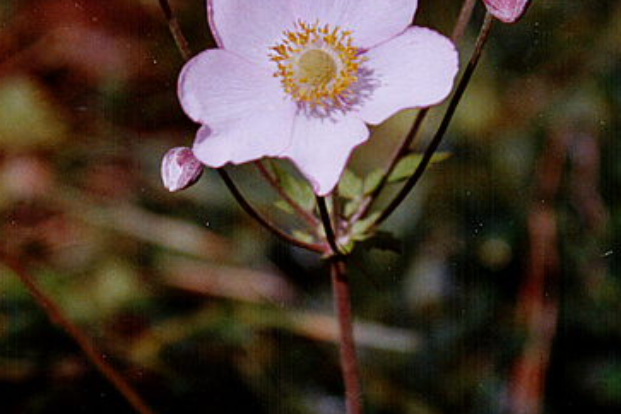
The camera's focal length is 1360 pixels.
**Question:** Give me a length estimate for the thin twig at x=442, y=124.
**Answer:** Estimated 4.8 cm.

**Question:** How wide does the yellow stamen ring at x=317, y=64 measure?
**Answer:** Approximately 1.8 cm.

